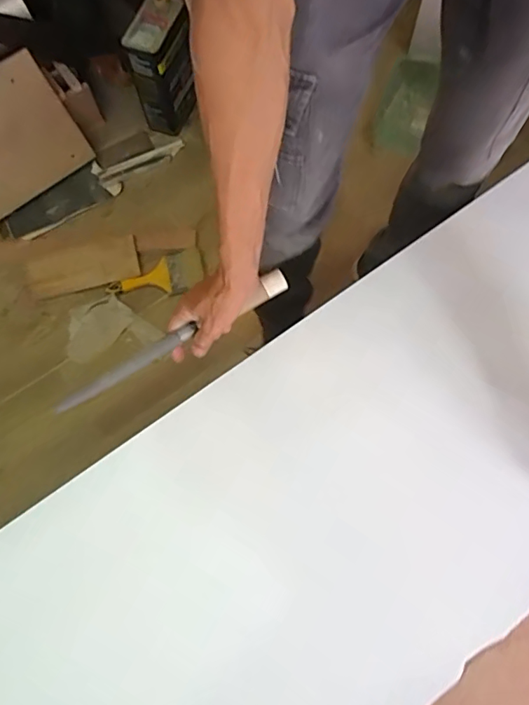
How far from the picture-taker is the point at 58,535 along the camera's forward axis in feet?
1.813

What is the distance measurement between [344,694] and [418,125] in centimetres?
129.5

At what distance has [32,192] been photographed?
1240mm

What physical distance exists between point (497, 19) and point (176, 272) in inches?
32.24

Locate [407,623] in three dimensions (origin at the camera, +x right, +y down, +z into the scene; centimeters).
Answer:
(14.8, 28.1, 51.4)

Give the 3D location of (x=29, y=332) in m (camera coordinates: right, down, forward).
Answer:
(-0.536, -0.046, 1.131)

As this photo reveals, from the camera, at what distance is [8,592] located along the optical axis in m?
0.525

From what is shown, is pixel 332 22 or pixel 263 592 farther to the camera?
pixel 263 592

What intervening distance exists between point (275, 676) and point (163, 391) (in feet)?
2.121

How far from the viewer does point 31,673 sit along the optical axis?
51.1 cm

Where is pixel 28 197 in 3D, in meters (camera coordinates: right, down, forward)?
(-0.591, -0.388, 1.240)

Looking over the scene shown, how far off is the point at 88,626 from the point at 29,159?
1091 mm

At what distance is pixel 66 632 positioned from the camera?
53.0 centimetres

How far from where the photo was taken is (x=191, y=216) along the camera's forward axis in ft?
3.905

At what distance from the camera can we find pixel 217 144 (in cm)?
43.7

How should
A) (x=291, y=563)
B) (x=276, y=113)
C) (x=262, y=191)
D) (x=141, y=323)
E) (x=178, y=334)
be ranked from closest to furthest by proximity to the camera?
1. (x=276, y=113)
2. (x=262, y=191)
3. (x=291, y=563)
4. (x=178, y=334)
5. (x=141, y=323)

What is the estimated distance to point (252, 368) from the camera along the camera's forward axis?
610 mm

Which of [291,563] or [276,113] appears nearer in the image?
[276,113]

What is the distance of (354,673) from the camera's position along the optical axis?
49.6 cm

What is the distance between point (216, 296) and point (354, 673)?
417 millimetres

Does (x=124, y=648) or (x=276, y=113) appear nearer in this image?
(x=276, y=113)

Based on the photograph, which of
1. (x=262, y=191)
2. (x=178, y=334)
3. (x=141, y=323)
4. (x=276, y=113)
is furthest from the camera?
(x=141, y=323)

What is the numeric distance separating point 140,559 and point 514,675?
416 millimetres
